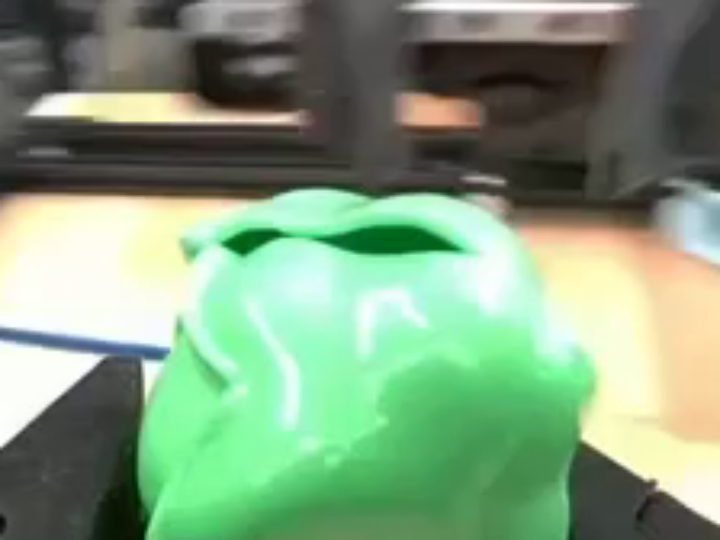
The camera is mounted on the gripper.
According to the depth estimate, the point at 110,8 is 2411 mm from the camera.
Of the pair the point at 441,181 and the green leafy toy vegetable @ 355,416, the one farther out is the point at 441,181.
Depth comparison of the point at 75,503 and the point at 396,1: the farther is the point at 396,1.
